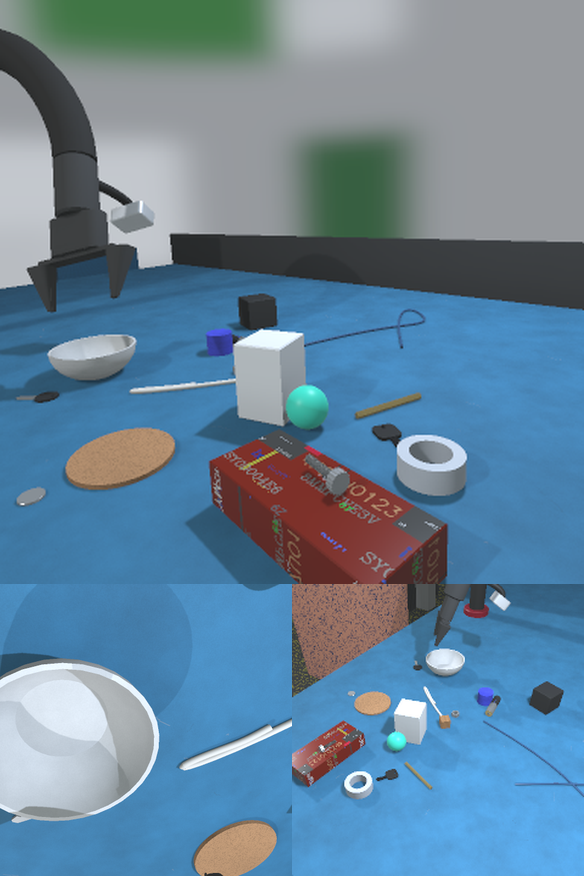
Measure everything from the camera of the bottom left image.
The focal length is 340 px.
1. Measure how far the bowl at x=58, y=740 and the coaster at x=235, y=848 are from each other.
21.9 centimetres
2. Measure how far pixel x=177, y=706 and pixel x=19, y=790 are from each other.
11.5 centimetres
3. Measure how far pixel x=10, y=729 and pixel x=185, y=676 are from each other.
11.4 centimetres
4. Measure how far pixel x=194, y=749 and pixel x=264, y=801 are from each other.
10.5 centimetres
